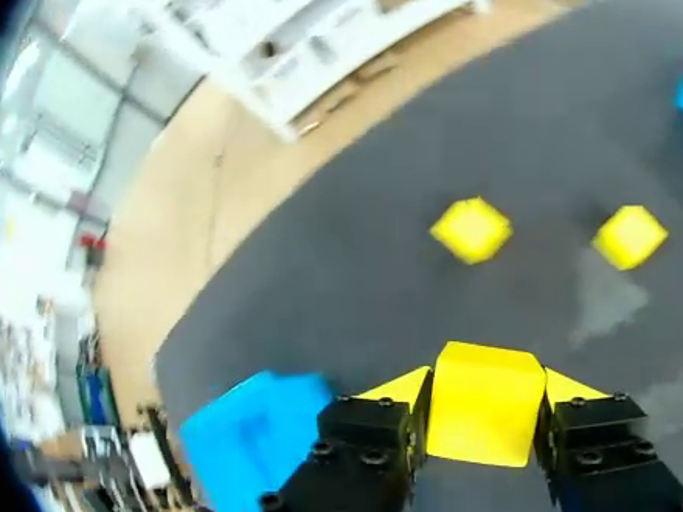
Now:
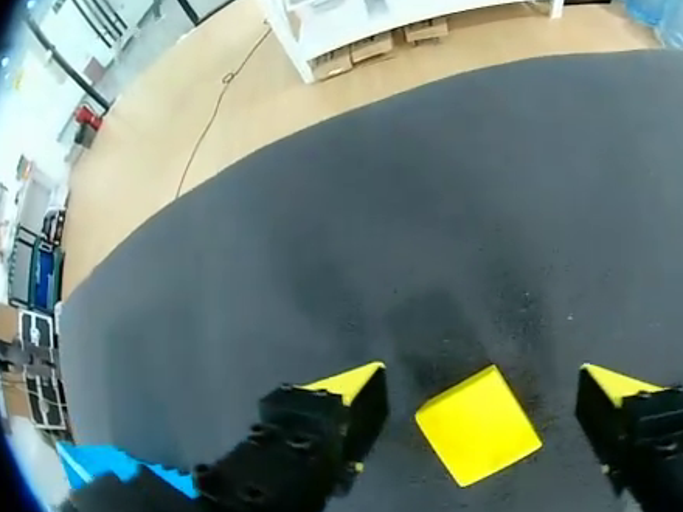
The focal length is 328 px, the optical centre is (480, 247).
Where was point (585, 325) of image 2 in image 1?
[514, 180]
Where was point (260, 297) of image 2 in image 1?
[349, 231]
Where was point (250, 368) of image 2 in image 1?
[352, 270]
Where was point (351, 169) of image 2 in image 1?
[380, 155]
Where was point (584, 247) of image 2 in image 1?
[502, 148]
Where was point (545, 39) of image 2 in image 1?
[479, 34]
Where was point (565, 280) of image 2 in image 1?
[497, 164]
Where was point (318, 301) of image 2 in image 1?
[383, 217]
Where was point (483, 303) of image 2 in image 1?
[462, 186]
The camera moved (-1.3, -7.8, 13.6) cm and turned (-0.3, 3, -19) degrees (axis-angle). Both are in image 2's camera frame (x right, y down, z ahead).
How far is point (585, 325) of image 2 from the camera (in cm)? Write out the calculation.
In image 1: (514, 180)
Lens distortion: small
Corrected for the turn = (514, 180) rotated by (0.3, -3, 19) degrees = (517, 190)
Disparity in y = 190 - 325 = -135 px
Pixels from centre = 190 - 247 = -57 px
Depth = (focal length * move down - pixels from centre * move ahead) / disparity = (328 * (-7.8) - (-57) * 13.6) / (-135) = (-2558.4 - (-775.2)) / (-135) = -1783.2 / (-135) = 13.2 cm
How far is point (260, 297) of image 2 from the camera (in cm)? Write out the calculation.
In image 1: (349, 231)
Lens distortion: too large to triangulate
Estimated depth: about 12.9 cm
